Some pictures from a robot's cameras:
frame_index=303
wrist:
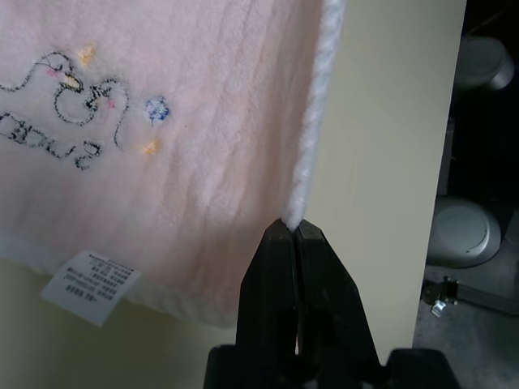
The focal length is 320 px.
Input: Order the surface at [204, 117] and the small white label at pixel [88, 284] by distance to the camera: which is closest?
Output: Going with the small white label at pixel [88, 284].
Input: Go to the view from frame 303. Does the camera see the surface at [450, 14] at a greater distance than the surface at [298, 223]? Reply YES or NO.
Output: YES.
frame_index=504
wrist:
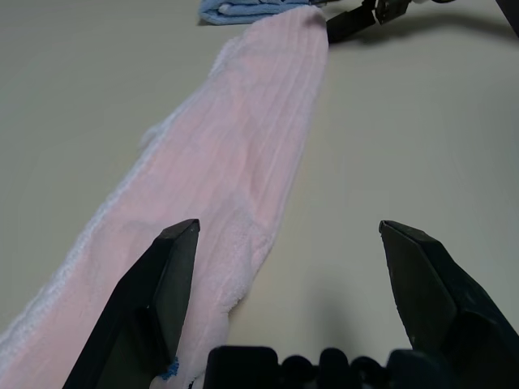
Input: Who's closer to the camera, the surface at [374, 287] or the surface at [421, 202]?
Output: Going with the surface at [374, 287].
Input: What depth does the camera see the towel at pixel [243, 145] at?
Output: It's 24.8cm away.
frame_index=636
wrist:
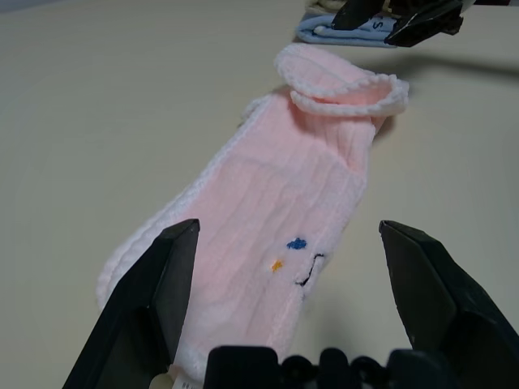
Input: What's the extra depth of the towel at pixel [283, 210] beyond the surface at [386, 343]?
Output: Approximately 5.2cm.
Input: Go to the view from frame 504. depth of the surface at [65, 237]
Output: Roughly 21.2cm.
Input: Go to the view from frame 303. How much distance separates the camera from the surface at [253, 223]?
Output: About 13.4cm.
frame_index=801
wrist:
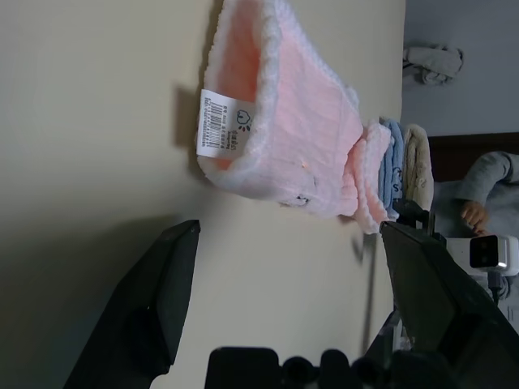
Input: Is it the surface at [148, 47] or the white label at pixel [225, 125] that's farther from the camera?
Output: The farther one is the white label at pixel [225, 125].
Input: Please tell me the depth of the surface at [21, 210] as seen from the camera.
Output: Depth: 8.0cm.
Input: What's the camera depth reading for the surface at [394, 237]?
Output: Around 11.1cm.
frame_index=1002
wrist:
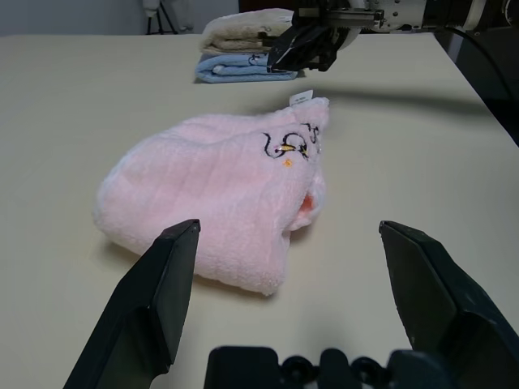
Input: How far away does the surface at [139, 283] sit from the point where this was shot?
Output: The surface at [139, 283] sits about 8.1cm away.
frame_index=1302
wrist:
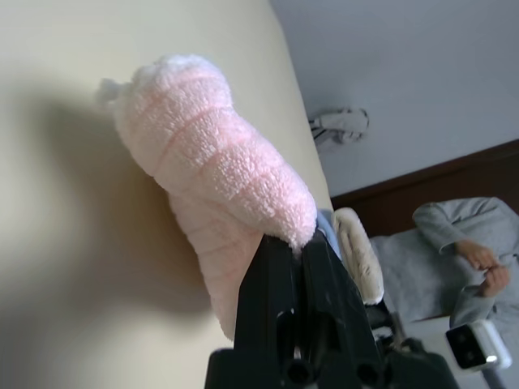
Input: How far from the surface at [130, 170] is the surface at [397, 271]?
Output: Just about 122.6cm.
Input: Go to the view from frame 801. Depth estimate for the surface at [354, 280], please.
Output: That's 42.3cm.
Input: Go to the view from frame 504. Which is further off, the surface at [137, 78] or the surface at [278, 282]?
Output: I think the surface at [137, 78].
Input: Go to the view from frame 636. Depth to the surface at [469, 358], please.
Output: The camera is 7.2cm from the surface at [469, 358].
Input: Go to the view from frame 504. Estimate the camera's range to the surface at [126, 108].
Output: It's 31.6cm away.
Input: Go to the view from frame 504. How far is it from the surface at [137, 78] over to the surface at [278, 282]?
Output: Roughly 29.4cm.
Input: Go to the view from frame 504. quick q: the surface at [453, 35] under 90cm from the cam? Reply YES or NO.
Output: YES.
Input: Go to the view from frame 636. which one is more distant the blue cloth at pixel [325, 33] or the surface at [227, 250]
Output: The blue cloth at pixel [325, 33], it's more distant.
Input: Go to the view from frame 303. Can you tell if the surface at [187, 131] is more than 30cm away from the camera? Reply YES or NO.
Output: NO.
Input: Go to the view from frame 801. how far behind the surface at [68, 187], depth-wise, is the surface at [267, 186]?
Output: Approximately 5.9cm.
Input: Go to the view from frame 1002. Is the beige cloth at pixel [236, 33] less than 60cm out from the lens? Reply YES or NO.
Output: YES.
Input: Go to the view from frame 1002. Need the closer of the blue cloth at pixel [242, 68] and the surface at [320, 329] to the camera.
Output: Pretty sure it's the surface at [320, 329].
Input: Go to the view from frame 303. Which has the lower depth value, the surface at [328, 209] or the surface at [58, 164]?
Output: The surface at [58, 164] is nearer the lens.
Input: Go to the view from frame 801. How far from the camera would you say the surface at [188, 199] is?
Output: Maybe 13.5cm.
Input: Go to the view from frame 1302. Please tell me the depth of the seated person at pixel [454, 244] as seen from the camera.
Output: Looks like 115.4cm.
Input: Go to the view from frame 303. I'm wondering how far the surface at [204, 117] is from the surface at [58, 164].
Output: Close to 6.5cm.
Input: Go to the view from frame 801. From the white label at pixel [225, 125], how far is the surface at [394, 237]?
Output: Best guess: 8.2cm.
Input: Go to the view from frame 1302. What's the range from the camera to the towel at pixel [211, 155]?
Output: It's 10.2cm away.
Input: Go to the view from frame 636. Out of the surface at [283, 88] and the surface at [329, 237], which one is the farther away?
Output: The surface at [283, 88] is the farther one.
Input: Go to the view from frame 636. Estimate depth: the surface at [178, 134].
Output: About 31.6cm from the camera.
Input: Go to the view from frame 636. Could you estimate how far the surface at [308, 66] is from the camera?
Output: Somewhere near 30.1cm.
